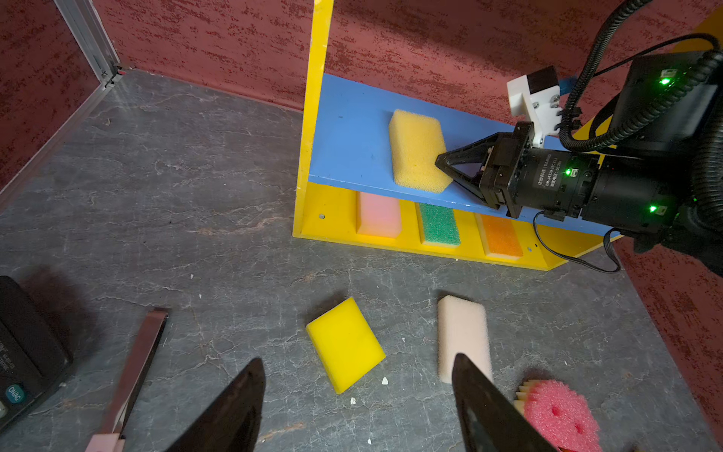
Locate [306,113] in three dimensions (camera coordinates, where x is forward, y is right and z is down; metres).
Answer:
(0.228, -0.047, -0.092)

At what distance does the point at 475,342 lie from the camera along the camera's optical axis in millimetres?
373

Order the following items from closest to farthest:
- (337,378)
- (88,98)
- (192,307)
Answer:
(337,378) → (192,307) → (88,98)

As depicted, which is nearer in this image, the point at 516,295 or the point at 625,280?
the point at 516,295

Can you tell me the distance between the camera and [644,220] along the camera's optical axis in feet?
0.659

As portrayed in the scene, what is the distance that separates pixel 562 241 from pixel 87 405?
0.720 m

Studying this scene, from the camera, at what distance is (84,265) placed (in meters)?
0.315

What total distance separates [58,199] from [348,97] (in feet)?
1.378

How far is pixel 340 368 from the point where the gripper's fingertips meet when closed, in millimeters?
244

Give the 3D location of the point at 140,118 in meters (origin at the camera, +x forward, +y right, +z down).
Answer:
(0.441, -0.379, -0.171)

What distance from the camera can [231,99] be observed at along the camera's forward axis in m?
0.520

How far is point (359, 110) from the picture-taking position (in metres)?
0.378

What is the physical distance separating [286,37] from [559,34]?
0.488 metres

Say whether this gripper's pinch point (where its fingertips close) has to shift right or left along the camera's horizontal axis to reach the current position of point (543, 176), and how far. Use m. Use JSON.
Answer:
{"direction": "right", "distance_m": 0.175}

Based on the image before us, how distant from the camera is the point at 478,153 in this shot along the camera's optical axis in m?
0.293

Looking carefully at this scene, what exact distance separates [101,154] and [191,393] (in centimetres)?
36.4

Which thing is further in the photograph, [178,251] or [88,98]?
[88,98]

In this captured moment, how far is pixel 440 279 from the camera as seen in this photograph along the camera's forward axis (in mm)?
442

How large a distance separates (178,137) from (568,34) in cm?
70.6

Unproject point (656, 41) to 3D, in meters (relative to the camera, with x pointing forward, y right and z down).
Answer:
(0.458, 0.537, -0.308)

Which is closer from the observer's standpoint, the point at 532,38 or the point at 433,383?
the point at 433,383

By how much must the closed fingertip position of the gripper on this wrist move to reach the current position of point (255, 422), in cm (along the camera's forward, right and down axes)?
(-0.9, -3.4, 1.1)

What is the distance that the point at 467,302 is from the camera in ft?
1.320

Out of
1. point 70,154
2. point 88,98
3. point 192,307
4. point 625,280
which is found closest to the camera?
point 192,307

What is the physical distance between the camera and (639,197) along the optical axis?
200mm

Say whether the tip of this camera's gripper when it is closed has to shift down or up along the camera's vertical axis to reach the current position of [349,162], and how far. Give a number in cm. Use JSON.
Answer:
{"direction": "up", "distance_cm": 12.3}

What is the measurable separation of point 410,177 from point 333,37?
323mm
